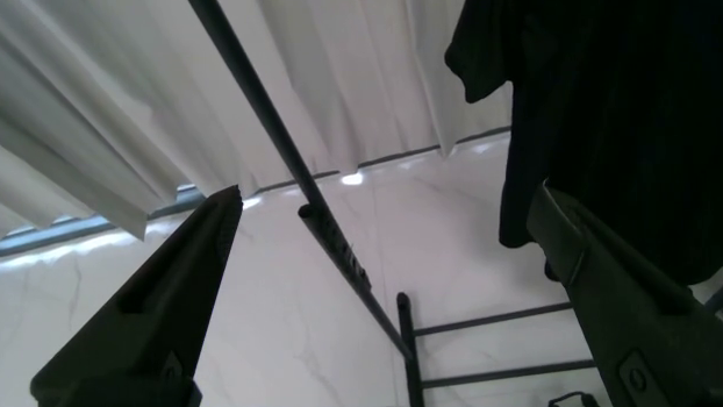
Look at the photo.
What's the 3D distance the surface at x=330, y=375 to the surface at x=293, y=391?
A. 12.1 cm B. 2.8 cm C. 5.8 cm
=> A. 12.1 cm
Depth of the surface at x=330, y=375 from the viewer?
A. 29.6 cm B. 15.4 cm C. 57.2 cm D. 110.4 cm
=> D. 110.4 cm
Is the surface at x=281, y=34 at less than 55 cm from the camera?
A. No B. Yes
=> A. No
